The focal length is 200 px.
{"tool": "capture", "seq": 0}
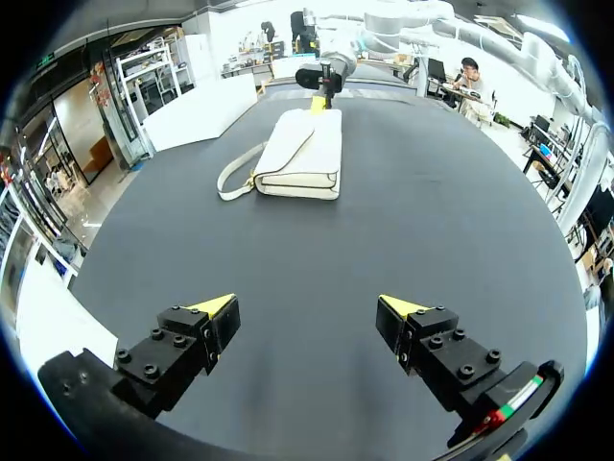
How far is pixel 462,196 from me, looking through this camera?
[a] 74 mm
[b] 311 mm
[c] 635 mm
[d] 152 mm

[b]

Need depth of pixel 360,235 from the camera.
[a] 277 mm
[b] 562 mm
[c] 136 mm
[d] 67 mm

[a]

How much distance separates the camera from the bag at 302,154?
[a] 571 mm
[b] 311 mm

[b]

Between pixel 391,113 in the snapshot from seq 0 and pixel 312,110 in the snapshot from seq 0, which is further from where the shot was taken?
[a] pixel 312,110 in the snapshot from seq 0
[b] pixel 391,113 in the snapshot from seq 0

[b]

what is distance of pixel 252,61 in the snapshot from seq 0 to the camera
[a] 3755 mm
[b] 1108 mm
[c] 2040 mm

[a]

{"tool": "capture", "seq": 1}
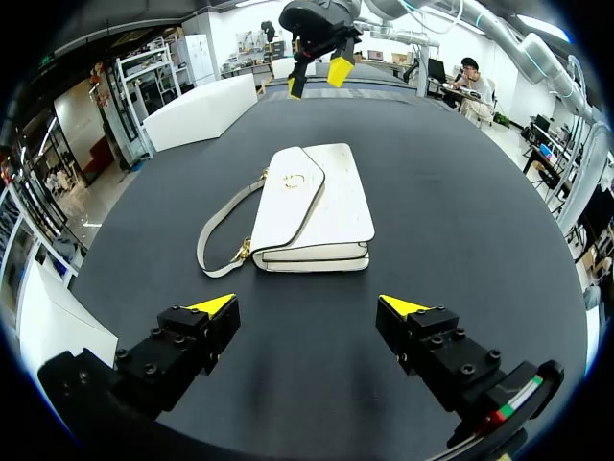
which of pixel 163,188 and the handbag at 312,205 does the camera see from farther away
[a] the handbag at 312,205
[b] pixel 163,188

[b]

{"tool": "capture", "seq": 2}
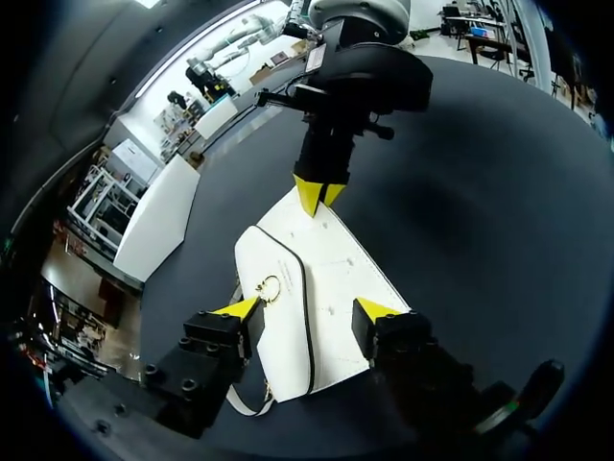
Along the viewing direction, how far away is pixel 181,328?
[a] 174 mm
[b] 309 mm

[b]

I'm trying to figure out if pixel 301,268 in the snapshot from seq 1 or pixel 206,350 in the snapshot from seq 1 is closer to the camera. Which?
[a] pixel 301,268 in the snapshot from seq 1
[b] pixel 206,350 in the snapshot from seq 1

[b]

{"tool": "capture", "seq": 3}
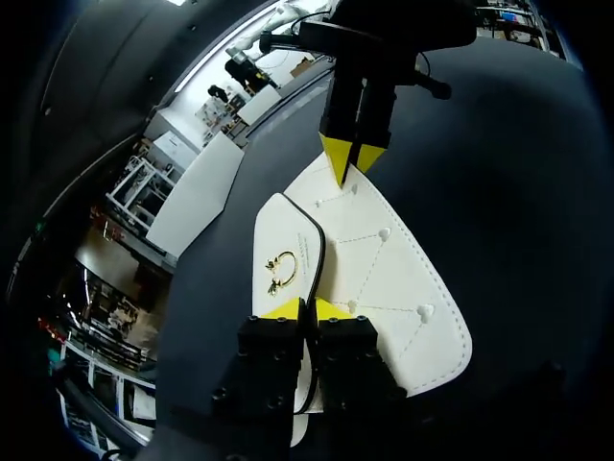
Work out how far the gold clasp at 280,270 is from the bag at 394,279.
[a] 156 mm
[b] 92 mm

[b]

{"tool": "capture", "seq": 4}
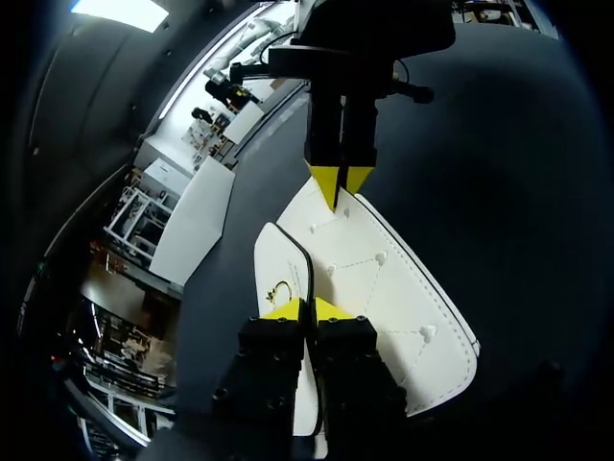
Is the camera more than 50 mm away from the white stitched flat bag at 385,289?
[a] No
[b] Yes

[b]

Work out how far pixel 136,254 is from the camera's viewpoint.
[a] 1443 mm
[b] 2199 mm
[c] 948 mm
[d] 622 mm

[b]

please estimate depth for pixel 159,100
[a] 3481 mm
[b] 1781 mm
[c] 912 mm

[a]

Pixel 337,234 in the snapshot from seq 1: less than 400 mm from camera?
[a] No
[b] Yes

[b]

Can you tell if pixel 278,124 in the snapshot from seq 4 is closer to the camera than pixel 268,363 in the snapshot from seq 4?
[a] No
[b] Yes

[a]

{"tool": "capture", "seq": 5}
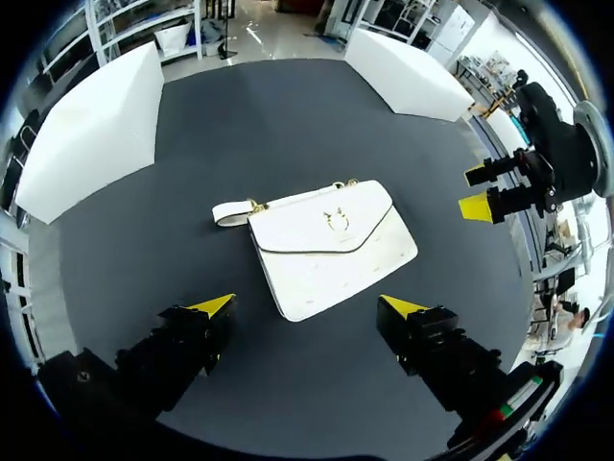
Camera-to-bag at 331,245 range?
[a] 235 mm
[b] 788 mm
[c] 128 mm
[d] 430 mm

[a]

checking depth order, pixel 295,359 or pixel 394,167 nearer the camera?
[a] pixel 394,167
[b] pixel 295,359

[b]

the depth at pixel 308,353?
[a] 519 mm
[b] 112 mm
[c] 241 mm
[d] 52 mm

[c]

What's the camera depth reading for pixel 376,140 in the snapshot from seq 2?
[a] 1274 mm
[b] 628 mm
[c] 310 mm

[c]

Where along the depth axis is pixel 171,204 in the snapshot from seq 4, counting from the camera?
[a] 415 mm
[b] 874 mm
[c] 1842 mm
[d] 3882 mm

[d]

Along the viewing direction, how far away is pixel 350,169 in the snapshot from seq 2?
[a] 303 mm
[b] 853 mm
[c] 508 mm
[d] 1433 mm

[a]

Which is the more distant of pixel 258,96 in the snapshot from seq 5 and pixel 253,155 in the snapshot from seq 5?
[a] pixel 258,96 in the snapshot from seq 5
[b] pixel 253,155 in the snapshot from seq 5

[a]

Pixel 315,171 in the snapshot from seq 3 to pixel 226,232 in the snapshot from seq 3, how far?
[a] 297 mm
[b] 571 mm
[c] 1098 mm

[a]

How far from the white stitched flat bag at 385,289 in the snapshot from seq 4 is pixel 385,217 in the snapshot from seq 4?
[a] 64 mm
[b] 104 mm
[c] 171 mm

[b]

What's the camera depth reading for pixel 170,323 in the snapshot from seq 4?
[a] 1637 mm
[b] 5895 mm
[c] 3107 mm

[c]

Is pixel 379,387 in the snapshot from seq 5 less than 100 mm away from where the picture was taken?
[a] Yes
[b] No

[b]

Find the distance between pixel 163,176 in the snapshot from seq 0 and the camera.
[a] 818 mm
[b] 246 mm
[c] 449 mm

[c]

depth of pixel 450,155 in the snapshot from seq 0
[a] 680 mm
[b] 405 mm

[b]

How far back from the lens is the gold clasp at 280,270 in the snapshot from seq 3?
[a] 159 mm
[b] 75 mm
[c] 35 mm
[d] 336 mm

[a]

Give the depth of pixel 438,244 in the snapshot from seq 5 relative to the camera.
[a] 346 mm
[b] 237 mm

[a]

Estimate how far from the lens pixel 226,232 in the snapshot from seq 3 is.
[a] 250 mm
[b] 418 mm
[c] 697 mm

[b]

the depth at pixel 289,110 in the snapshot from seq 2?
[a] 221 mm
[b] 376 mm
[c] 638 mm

[c]

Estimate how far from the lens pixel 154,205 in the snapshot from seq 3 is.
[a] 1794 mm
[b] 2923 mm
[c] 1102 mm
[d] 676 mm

[b]

